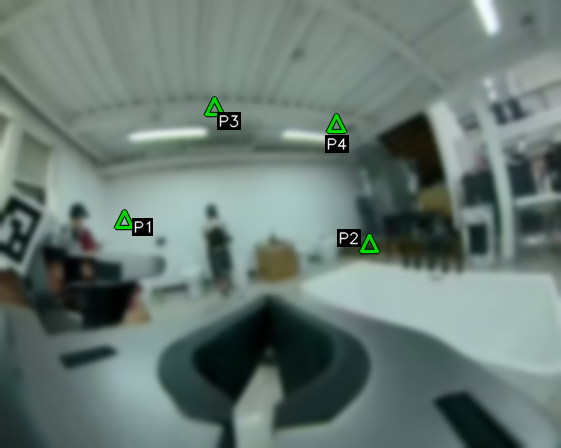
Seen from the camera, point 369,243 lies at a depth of 4.1 m.
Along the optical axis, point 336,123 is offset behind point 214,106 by 0.9 m.
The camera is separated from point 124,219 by 2.8 m.
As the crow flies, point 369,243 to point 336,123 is 2.9 m.
